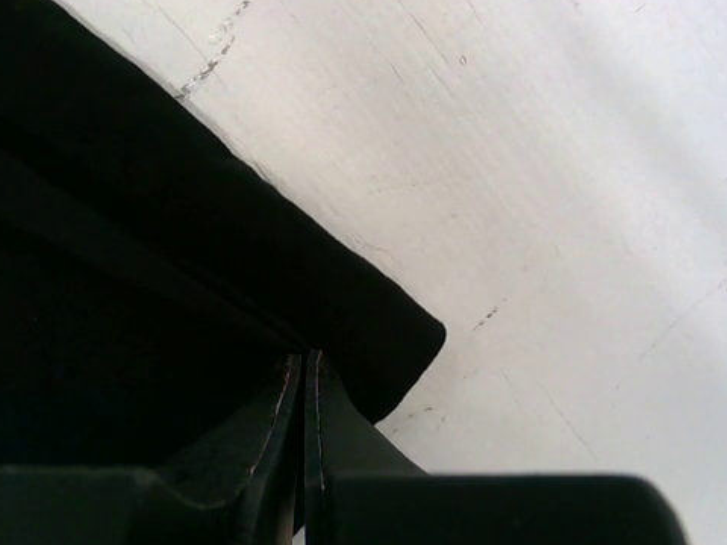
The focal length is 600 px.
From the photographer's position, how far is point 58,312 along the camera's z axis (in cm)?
14.5

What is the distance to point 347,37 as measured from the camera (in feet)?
0.545

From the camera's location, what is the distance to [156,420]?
153 mm

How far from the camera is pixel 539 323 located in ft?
0.602

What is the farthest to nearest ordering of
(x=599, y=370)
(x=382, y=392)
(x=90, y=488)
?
(x=599, y=370), (x=382, y=392), (x=90, y=488)

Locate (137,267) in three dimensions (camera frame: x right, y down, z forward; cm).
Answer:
(-5.8, -0.1, 14.8)

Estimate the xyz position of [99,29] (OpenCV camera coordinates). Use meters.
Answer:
(-0.068, -0.063, 0.151)

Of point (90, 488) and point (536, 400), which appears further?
point (536, 400)

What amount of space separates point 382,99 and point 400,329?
0.065m

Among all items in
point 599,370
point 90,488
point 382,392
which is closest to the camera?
point 90,488

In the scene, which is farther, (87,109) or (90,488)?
(87,109)

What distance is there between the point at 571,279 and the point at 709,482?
88 millimetres

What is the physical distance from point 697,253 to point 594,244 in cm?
3.7

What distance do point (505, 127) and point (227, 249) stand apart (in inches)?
3.46

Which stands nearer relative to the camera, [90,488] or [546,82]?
[90,488]

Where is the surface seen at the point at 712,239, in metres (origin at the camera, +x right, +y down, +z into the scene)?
(0.112, -0.010, 0.196)

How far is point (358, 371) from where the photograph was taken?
0.537ft

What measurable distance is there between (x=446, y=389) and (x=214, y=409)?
0.224ft

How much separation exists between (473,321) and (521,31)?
8.6 cm

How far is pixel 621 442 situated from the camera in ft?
0.631

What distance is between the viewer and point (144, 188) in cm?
14.8

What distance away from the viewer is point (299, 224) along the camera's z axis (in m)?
0.160

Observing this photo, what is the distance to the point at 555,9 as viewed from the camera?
180 millimetres
